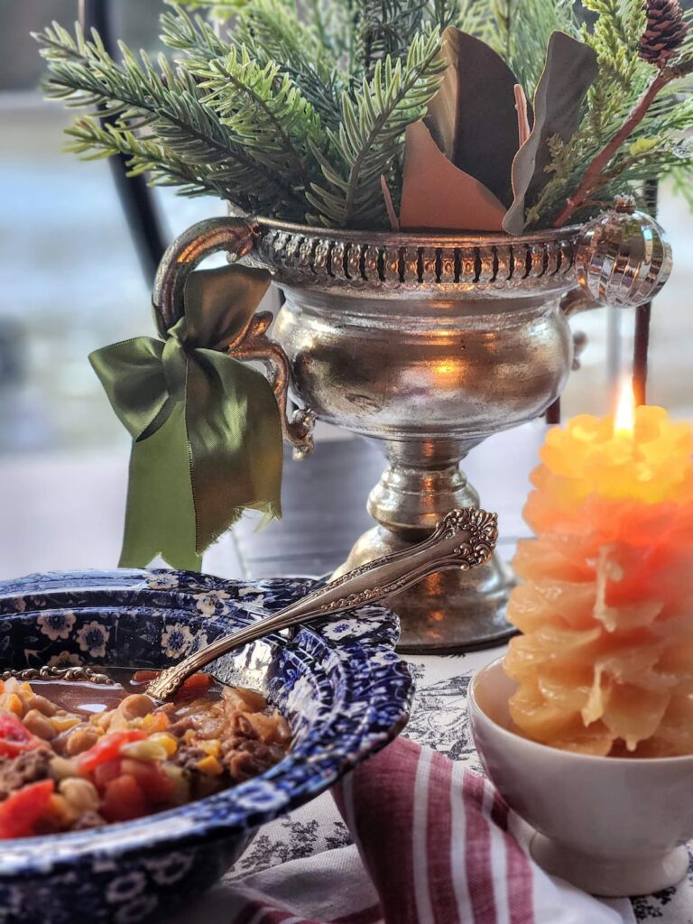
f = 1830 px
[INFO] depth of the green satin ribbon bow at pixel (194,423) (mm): 922
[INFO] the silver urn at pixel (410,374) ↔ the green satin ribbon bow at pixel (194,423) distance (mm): 112
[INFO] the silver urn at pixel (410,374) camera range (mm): 923
